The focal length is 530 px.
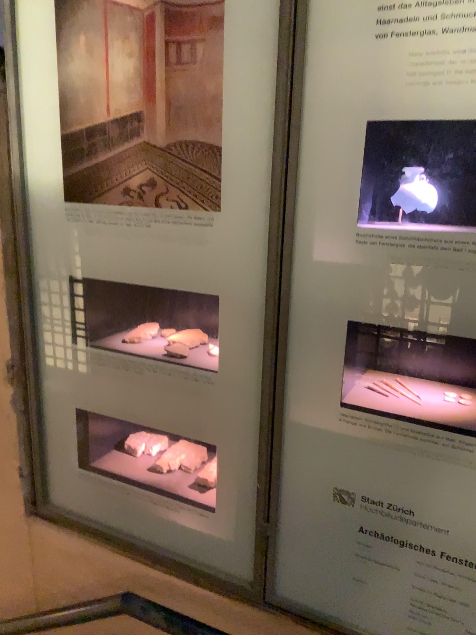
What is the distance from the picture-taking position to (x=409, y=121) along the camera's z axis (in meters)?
0.75

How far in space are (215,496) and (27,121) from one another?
86 centimetres

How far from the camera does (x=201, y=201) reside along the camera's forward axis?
94 centimetres

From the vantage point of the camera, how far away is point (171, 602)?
45.3 inches

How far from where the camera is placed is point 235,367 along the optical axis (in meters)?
0.98

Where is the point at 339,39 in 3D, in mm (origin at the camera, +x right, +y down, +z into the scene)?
(150, -395, 772)

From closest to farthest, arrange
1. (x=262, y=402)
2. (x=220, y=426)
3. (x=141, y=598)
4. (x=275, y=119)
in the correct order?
1. (x=275, y=119)
2. (x=262, y=402)
3. (x=220, y=426)
4. (x=141, y=598)

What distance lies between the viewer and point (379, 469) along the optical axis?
0.88 m

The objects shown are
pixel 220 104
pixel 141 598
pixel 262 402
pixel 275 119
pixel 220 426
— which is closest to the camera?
pixel 275 119

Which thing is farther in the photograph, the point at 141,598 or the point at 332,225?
the point at 141,598

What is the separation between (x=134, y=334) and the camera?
1254 millimetres

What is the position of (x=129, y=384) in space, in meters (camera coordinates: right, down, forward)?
(-0.23, 0.16, 1.11)

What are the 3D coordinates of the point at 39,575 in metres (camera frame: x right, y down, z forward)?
(-0.50, 0.67, 1.33)

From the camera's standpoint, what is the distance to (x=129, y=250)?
103 centimetres

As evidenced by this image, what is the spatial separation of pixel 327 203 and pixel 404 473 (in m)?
0.46

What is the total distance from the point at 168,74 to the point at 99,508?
3.10ft

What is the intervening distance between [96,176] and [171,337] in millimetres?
392

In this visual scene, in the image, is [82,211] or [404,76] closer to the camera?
[404,76]

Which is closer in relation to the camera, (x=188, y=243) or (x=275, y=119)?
(x=275, y=119)

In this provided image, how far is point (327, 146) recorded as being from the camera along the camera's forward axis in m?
0.81

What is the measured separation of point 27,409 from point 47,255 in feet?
1.22

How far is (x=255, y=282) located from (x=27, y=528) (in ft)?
2.96

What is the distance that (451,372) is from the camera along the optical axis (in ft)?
3.33
